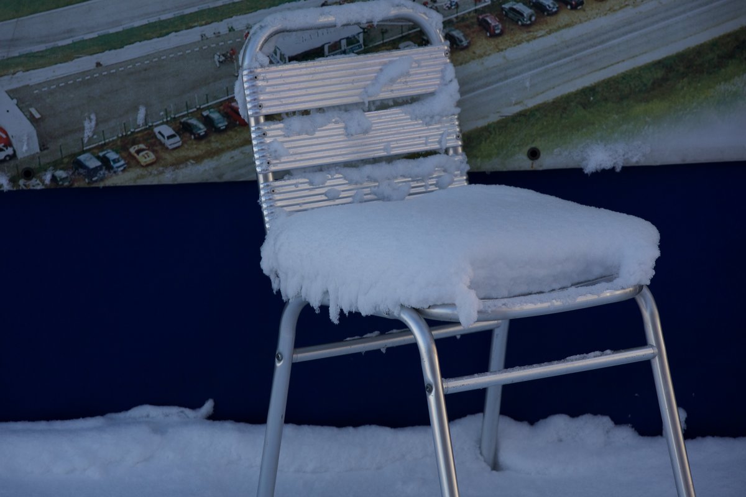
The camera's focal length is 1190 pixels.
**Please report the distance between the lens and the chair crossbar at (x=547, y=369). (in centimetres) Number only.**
170.2

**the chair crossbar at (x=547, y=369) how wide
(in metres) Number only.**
0.019

